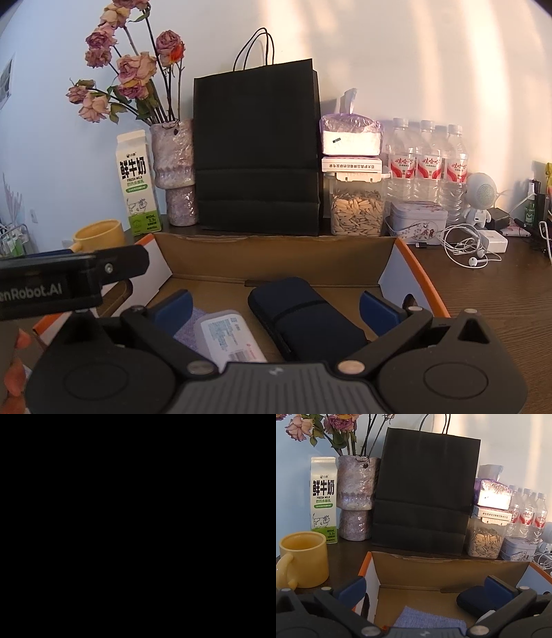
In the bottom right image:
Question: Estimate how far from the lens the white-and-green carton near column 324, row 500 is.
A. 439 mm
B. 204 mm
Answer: A. 439 mm

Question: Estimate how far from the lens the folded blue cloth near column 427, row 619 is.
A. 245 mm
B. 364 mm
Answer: A. 245 mm

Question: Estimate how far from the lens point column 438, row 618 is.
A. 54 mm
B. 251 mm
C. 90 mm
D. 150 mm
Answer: B. 251 mm

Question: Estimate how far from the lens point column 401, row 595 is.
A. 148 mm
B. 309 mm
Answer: B. 309 mm

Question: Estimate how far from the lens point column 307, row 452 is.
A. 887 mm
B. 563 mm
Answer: B. 563 mm

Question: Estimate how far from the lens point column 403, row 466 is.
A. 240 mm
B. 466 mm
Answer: B. 466 mm

